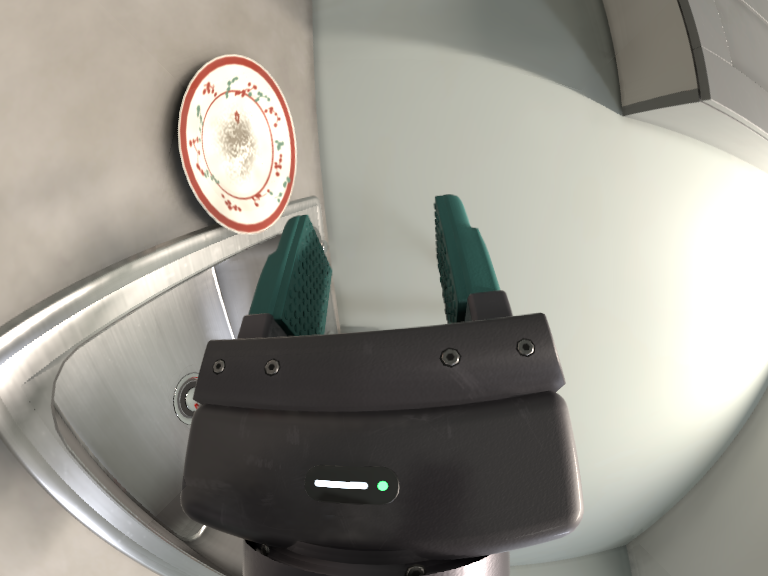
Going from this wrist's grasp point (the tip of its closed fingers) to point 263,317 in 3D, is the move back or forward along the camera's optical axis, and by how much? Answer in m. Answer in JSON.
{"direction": "back", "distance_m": 0.045}

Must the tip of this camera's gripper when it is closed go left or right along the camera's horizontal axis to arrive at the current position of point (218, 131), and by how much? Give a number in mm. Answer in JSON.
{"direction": "left", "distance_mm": 158}

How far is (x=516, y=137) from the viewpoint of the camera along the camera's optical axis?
391mm

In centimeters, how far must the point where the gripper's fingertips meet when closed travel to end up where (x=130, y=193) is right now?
19.0

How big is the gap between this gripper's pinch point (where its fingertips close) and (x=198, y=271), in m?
0.19

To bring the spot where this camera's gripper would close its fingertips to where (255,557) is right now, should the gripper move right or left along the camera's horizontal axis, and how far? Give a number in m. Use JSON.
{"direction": "left", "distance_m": 0.023}

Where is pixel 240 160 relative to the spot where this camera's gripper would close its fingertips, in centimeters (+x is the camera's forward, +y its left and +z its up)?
(13.6, 15.0, 11.3)

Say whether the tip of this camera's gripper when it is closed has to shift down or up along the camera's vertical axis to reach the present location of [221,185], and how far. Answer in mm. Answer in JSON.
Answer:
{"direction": "up", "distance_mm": 76}

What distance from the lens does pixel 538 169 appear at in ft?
1.32

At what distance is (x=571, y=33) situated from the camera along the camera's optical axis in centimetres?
28.5

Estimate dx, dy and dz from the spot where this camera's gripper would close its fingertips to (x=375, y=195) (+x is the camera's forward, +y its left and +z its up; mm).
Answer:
(350, 11, 134)

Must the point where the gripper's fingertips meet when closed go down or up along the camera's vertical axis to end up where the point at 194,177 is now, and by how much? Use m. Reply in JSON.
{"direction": "up", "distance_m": 0.068}

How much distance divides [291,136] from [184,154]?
0.19 meters

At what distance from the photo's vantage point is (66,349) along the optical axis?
0.10 m

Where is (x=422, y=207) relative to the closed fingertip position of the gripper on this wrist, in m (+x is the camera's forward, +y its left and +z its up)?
(0.342, -0.067, 0.111)

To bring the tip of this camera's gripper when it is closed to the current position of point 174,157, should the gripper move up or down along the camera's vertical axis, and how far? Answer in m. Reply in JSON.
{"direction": "up", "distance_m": 0.088}

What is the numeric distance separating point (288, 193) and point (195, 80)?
19.0 cm

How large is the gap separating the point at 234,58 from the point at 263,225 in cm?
18.8

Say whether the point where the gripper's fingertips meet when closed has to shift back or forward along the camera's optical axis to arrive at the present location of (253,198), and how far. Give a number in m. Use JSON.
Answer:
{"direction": "forward", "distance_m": 0.160}

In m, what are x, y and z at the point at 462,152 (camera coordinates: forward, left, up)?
(0.421, -0.125, 0.217)
